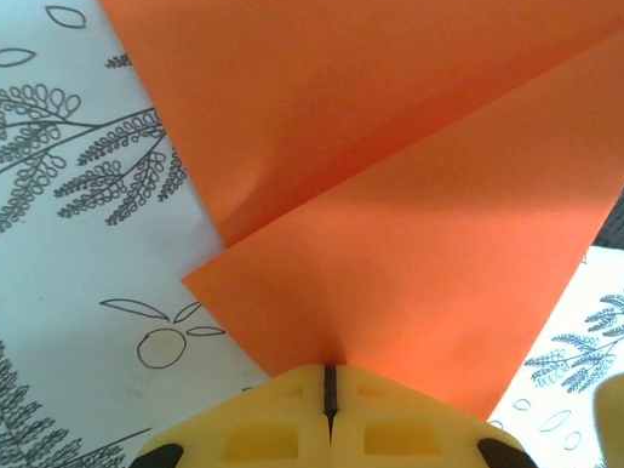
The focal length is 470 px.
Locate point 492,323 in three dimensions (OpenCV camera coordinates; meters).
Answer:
(0.037, 0.018, 0.096)

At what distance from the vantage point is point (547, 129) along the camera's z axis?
0.08m

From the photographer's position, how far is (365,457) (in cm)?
6.2

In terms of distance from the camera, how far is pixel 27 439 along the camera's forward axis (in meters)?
0.08

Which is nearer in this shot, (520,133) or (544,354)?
(520,133)

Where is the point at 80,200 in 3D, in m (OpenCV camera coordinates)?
(-0.039, -0.006, 0.079)

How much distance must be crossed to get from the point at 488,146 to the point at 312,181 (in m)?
0.03

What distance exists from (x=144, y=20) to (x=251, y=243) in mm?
41

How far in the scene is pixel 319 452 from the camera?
63mm

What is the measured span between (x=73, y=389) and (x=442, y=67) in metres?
0.09

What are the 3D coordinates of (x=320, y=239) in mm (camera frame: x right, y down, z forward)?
(2, 1, 86)

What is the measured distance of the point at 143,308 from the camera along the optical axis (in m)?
0.09

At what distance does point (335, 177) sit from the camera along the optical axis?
3.49 inches

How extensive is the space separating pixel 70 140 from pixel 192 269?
30 millimetres

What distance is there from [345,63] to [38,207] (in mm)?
58

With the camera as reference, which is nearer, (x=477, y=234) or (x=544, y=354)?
(x=477, y=234)

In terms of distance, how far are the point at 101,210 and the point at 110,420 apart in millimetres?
39

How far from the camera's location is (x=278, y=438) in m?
0.07

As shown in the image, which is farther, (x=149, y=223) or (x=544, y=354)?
(x=544, y=354)

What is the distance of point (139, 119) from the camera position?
79mm

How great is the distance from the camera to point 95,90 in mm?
76
